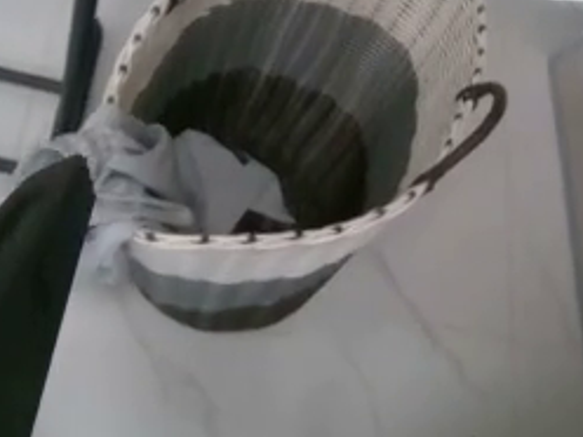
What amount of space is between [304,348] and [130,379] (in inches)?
9.99

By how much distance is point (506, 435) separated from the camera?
1.176 meters

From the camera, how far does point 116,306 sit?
1.059m

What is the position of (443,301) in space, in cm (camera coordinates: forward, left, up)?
(122.8, -24.5, -13.5)

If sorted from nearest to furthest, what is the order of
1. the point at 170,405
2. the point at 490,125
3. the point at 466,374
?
the point at 490,125 < the point at 170,405 < the point at 466,374

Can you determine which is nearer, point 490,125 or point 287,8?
point 490,125

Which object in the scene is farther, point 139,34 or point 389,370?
point 389,370

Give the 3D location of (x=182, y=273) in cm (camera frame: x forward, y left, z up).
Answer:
(75.5, 10.8, -5.4)

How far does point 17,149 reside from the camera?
109.7cm

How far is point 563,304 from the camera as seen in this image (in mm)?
1299

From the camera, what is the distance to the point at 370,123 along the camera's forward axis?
1087mm

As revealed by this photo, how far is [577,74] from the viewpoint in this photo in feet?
4.728

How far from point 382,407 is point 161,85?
1.879 feet

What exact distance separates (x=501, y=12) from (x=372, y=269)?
2.127ft

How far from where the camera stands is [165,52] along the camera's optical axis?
83.7 centimetres

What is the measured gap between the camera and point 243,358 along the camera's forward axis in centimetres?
109.0

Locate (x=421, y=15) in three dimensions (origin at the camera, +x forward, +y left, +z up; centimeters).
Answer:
(95.3, -16.5, 25.8)

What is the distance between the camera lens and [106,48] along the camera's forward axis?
119.3 centimetres

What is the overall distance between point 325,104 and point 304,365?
0.384 meters

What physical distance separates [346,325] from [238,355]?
177mm

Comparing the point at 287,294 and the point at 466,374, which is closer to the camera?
the point at 287,294

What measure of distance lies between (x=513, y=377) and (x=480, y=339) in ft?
0.261

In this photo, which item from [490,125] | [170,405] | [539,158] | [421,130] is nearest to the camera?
[490,125]
